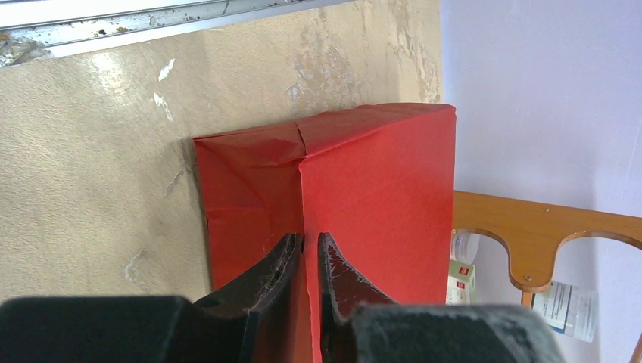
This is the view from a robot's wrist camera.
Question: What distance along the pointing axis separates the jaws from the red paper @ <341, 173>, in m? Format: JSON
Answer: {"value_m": 0.030}

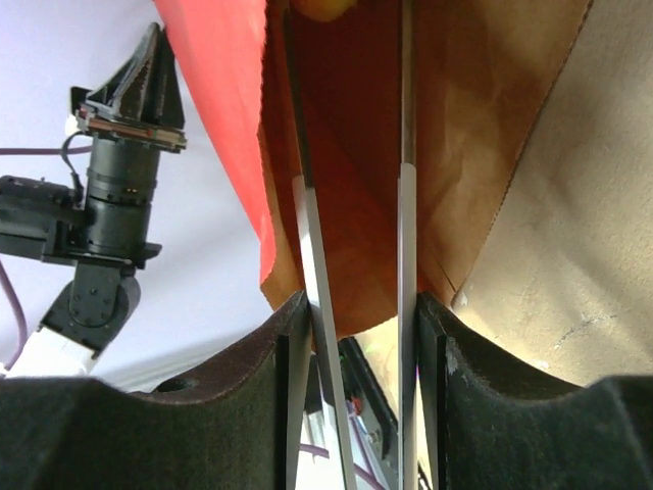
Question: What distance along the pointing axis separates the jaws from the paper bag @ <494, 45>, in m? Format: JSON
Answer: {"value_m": 0.057}

